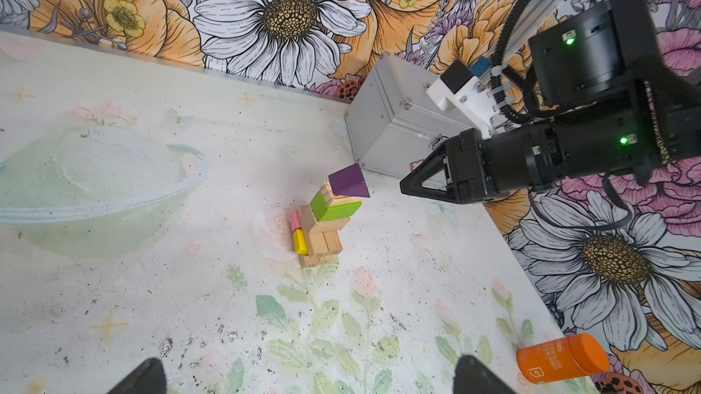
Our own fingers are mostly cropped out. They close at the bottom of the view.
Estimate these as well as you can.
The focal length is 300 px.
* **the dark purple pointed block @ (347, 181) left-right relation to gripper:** right
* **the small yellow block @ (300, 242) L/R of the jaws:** left
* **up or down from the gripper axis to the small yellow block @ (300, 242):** down
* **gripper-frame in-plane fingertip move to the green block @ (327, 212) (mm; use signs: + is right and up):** [23, -93]
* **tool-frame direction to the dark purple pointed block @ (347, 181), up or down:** down
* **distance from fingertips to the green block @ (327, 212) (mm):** 295
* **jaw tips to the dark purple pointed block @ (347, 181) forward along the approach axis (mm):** 285
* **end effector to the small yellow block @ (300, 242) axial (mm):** 298
